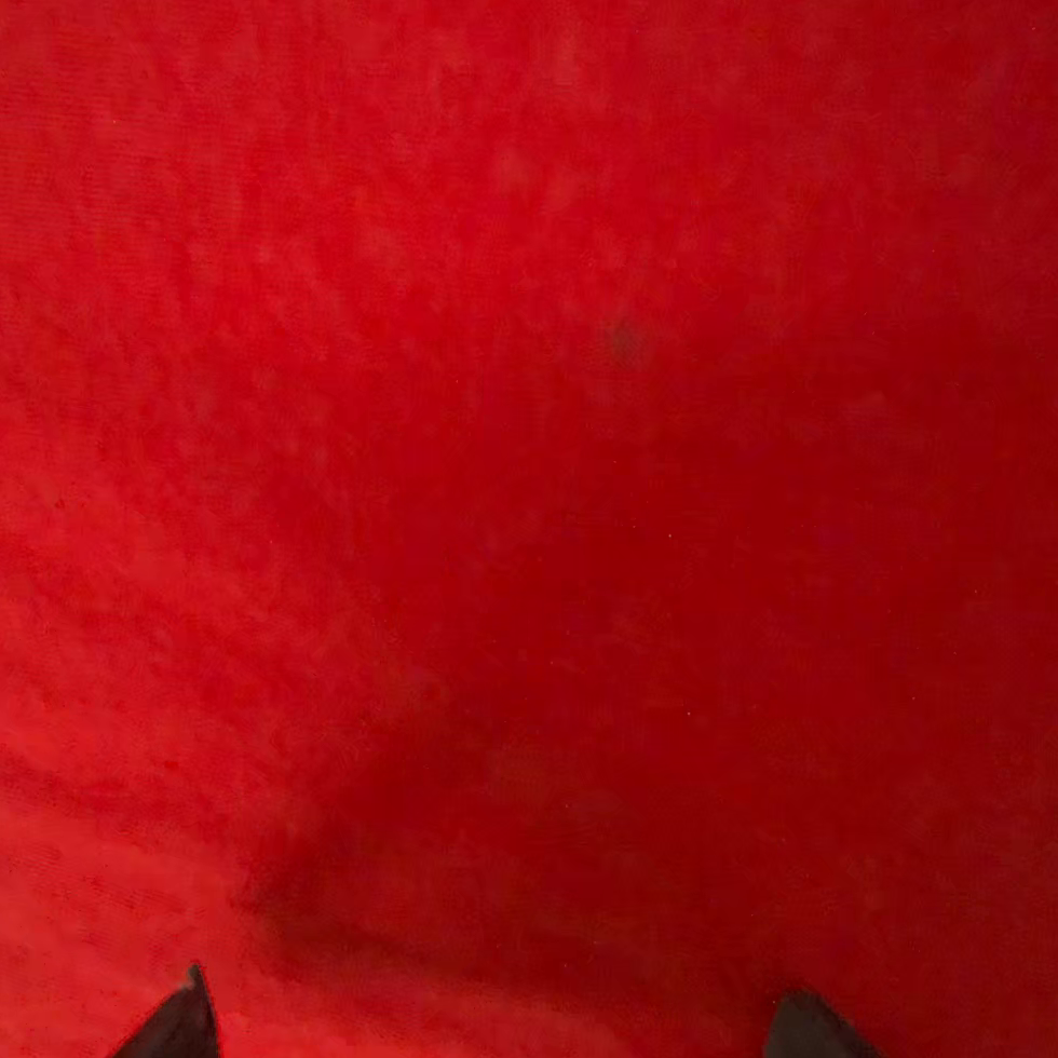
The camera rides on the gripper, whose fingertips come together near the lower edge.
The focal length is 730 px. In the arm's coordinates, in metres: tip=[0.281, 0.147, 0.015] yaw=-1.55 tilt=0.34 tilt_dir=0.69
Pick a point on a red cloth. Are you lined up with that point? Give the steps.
Red cloth: at (542, 507)
Where the gripper would land: (486, 992)
Offset right in the picture ≈ 0.007 m
Offset up in the picture ≈ 0.062 m
Picture right, in the arm's axes = (cos(yaw), sin(yaw)) = (cos(-1.55), sin(-1.55)) = (0.021, -1.000)
Picture up, in the arm's axes = (-sin(yaw), cos(yaw)) = (1.000, 0.021)
Move = offset right × picture right + offset up × picture up = 0.007 × (0.021, -1.000) + 0.062 × (1.000, 0.021) = (0.062, -0.006) m
Target = tip + move = (0.281, 0.147) + (0.062, -0.006) = (0.343, 0.141) m
Distance to move = √(0.062² + (-0.006)²) = 0.062 m
Lined up (within 0.02 m)? 0.062 ≥ 0.02, so no
